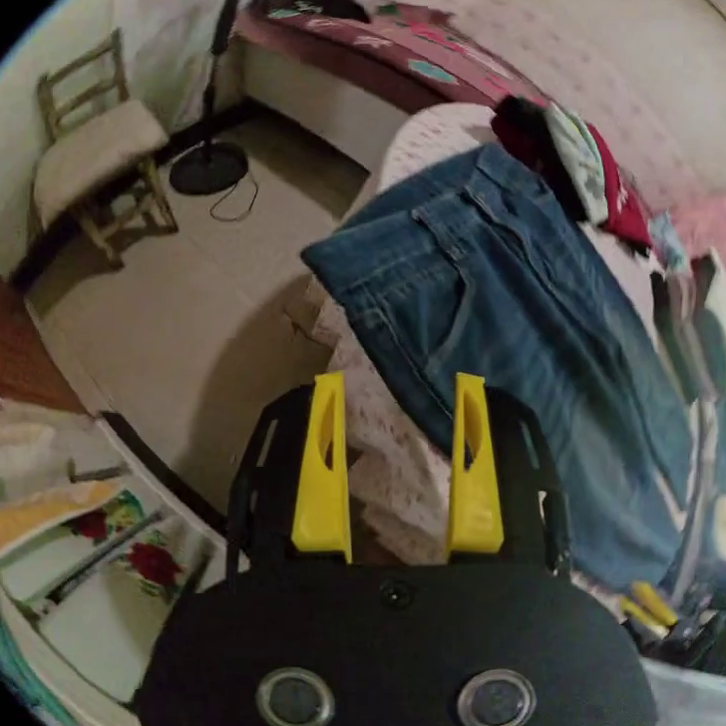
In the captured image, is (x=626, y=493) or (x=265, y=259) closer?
(x=626, y=493)

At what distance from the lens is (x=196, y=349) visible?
2.964ft

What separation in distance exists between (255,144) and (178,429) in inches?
54.98

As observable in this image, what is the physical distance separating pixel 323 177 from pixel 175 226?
2.353 feet

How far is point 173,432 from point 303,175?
123.2cm

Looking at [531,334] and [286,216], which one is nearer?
[531,334]

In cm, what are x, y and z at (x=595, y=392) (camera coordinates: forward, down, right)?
(27.2, 3.4, 28.9)

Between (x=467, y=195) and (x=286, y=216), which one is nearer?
(x=467, y=195)

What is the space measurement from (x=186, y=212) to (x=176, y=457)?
3.210 ft

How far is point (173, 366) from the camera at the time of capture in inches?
34.11

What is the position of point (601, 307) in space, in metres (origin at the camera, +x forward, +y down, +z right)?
(0.350, -0.098, 0.388)

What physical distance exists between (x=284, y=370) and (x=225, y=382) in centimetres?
20.8

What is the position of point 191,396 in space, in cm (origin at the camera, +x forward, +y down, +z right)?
(86.3, 10.5, -58.2)

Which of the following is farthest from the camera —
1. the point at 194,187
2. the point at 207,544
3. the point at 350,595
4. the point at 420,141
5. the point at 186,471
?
the point at 194,187

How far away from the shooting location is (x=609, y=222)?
0.418 metres

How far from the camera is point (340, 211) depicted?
118.4 cm

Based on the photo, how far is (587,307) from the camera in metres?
0.325

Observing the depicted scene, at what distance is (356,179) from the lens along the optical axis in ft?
4.105

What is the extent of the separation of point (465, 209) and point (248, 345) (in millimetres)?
860

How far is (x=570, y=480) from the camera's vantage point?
9.48 inches

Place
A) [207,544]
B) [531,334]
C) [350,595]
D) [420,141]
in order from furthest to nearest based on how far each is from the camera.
[207,544] > [420,141] > [531,334] > [350,595]

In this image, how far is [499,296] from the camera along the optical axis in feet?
0.841

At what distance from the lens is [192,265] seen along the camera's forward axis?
965 mm
